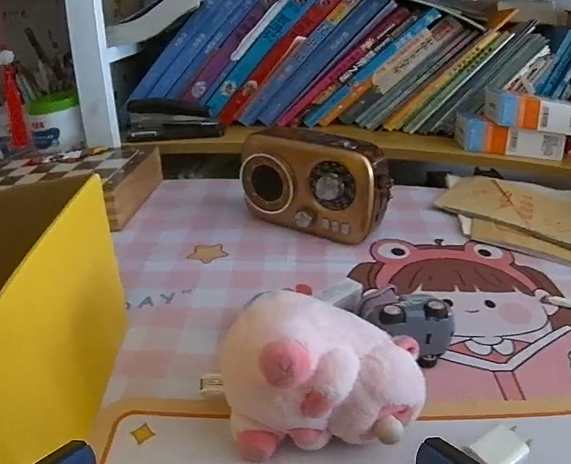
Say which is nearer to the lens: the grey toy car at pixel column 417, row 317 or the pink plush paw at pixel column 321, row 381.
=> pink plush paw
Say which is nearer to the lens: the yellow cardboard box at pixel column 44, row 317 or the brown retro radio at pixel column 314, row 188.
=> yellow cardboard box
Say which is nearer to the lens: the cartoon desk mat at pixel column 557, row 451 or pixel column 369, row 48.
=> cartoon desk mat at pixel column 557, row 451
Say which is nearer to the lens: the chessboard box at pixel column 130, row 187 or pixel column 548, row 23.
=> chessboard box at pixel column 130, row 187
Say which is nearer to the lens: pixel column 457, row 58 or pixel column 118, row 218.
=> pixel column 118, row 218
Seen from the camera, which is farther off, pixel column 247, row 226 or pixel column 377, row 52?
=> pixel column 377, row 52
